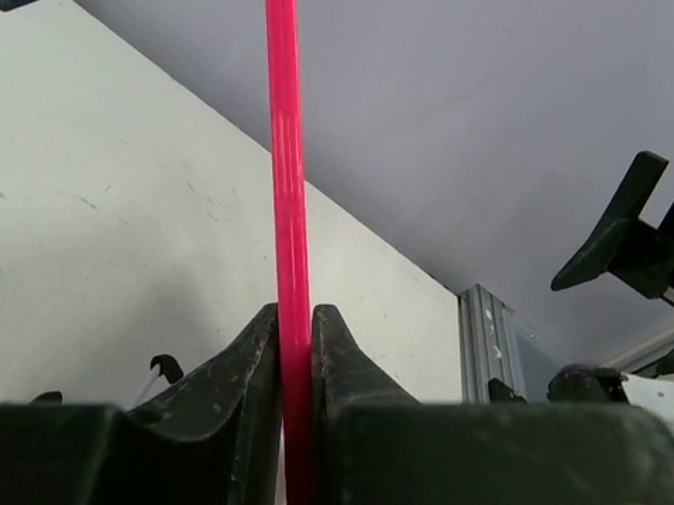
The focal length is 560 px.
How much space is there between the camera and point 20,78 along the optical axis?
1.702 feet

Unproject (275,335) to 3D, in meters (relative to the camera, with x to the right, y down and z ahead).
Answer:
(-0.013, 0.017, 0.117)

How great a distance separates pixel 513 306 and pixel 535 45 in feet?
1.354

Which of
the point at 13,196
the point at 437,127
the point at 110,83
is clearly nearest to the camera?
the point at 13,196

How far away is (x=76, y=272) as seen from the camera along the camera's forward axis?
0.428 m

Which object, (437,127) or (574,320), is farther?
(574,320)

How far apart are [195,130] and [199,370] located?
0.605 meters

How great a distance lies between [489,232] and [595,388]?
29.7 centimetres

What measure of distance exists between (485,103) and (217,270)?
417mm

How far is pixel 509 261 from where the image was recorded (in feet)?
2.811

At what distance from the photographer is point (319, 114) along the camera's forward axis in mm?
755

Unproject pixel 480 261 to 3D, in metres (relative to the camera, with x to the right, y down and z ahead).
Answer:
(0.221, 0.014, 0.862)

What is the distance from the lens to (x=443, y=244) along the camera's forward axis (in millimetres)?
851

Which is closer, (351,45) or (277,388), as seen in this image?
(277,388)

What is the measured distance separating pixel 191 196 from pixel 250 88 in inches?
9.23

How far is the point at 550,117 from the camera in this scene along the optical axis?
72.4 cm

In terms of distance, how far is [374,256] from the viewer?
2.468 ft

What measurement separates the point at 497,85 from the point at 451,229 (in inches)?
8.68

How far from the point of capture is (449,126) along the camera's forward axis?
29.37 inches

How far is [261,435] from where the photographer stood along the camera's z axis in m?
0.088

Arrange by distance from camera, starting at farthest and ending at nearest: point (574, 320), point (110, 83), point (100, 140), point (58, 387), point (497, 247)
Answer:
point (574, 320), point (497, 247), point (110, 83), point (100, 140), point (58, 387)

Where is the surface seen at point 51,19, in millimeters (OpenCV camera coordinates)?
(-322, -264, 610)

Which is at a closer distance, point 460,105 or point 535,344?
point 460,105
